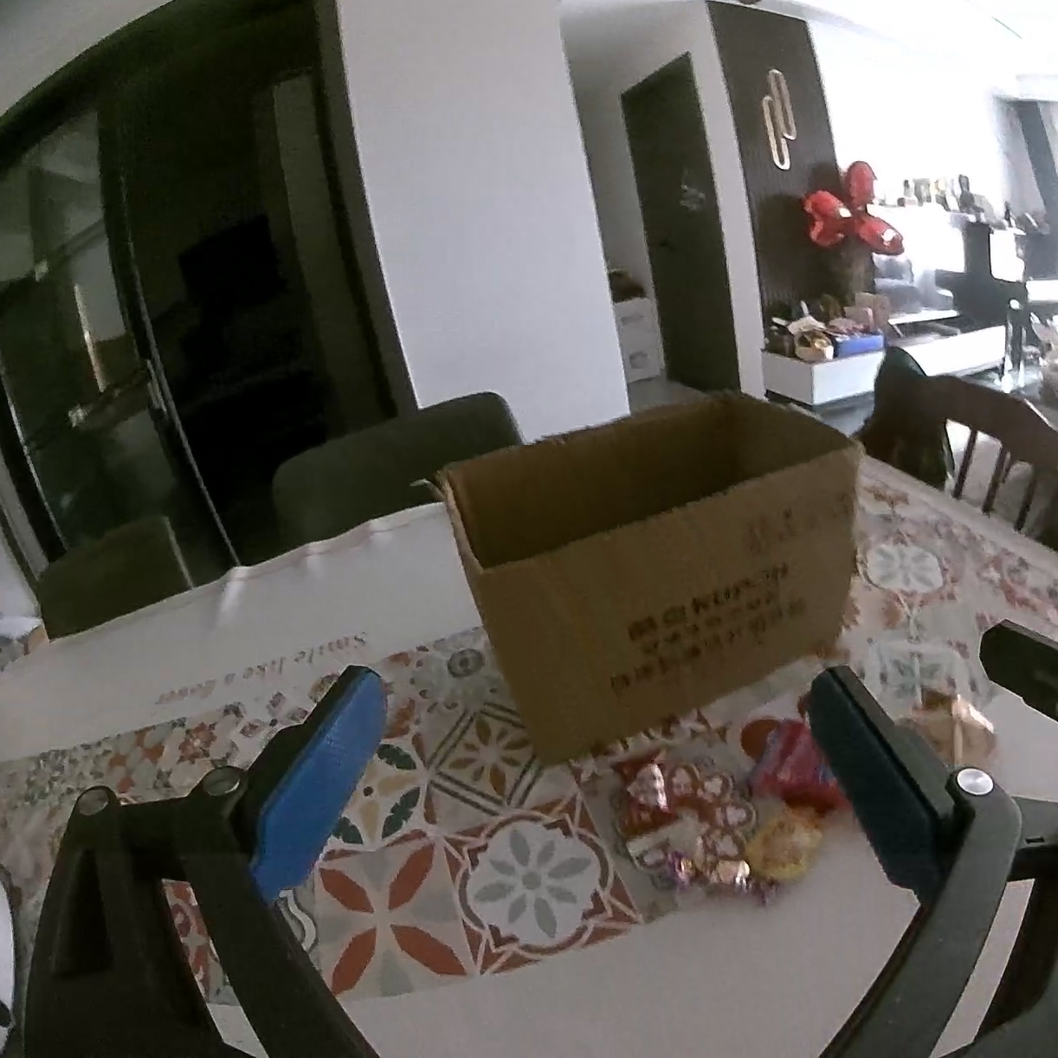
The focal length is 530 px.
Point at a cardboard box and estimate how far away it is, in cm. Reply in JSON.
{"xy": [654, 559], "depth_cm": 25.8}
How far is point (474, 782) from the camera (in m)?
0.303
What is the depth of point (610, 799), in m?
0.280
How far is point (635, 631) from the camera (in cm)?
27.5
